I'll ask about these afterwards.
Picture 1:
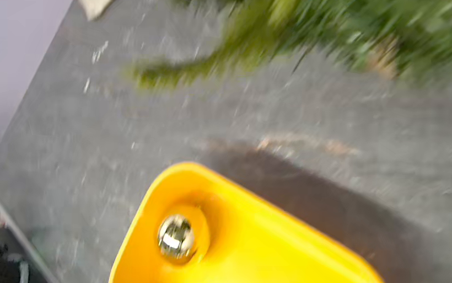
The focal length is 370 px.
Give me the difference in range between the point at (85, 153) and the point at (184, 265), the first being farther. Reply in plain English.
By about 7.0 in.

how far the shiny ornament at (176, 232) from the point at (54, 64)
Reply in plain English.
Looks like 17.3 in.

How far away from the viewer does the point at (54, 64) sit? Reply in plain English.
I'd estimate 25.6 in.

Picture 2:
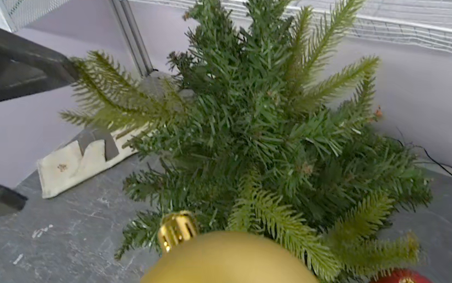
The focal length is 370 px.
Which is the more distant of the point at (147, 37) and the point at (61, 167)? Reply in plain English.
That would be the point at (147, 37).

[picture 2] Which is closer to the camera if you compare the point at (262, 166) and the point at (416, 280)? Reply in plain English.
Pretty sure it's the point at (416, 280).

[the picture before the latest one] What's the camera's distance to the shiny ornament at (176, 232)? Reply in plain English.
Somewhere near 14.2 in.

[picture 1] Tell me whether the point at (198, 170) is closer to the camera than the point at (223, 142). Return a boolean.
true

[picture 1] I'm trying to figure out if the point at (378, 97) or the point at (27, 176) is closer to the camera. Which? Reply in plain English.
Pretty sure it's the point at (378, 97).

